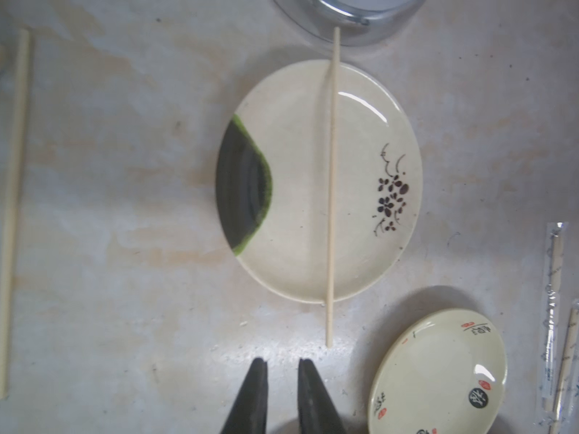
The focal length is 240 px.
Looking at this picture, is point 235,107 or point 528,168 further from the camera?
point 528,168

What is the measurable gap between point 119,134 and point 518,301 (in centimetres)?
38.3

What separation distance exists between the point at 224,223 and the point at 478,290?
0.25m

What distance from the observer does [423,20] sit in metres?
0.20

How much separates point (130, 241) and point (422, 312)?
246mm

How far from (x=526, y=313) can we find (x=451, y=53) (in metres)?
0.26

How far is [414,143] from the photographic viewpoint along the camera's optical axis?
0.619ft

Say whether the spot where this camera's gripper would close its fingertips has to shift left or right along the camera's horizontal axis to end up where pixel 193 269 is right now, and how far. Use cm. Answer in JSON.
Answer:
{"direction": "left", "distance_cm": 6.1}

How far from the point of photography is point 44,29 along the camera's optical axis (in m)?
0.13

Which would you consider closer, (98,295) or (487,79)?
(98,295)

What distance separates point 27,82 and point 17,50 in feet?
0.05

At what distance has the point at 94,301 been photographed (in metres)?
0.14

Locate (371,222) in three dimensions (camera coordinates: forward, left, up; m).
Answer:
(0.196, -0.064, -0.005)

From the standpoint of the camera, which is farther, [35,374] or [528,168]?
[528,168]

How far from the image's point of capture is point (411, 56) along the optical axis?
0.20 meters

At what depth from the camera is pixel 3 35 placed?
0.12m

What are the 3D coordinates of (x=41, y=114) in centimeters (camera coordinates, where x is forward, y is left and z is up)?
(13.1, 14.0, 5.4)

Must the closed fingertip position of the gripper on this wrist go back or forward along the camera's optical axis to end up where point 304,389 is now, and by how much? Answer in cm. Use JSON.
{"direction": "back", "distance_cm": 1.9}

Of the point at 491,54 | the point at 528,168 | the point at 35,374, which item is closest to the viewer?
the point at 35,374

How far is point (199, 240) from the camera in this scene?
0.16m

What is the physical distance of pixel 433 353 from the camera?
0.750ft

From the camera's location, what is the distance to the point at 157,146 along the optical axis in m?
0.15

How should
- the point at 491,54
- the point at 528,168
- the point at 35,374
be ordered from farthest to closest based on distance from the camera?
the point at 528,168
the point at 491,54
the point at 35,374

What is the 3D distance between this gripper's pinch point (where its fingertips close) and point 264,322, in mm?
92

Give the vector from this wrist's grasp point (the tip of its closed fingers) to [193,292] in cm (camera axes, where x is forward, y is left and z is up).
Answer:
(7.1, 6.1, 0.6)

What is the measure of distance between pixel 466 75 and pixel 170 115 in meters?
0.24

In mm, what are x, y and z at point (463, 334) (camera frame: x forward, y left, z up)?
(233, -163, -104)
